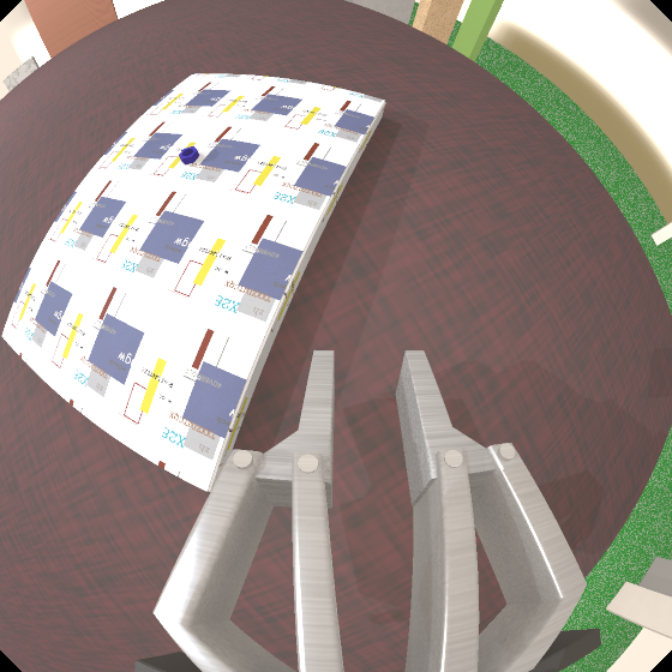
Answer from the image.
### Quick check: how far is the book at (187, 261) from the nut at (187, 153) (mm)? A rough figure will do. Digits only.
72

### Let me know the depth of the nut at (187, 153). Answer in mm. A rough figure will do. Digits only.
120

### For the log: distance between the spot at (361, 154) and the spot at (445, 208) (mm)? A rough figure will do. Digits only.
61

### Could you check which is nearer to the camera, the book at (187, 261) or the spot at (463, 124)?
book at (187, 261)

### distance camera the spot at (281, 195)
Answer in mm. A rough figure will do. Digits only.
120

